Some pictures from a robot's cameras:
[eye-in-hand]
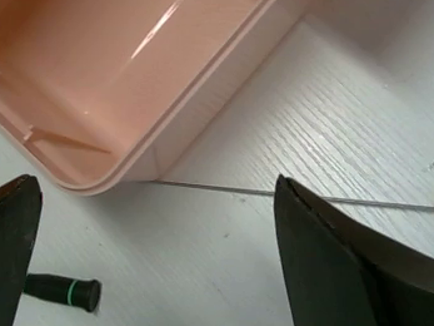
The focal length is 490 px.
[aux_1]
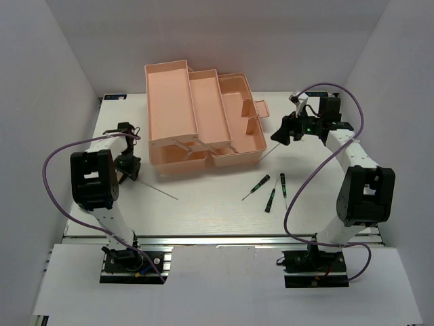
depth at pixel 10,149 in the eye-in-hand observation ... 33.3 cm
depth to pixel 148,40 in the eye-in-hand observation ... 32.8 cm
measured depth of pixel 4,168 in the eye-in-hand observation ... 33.2 cm
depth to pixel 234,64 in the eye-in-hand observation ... 23.7 cm
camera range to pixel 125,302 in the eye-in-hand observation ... 30.6 cm
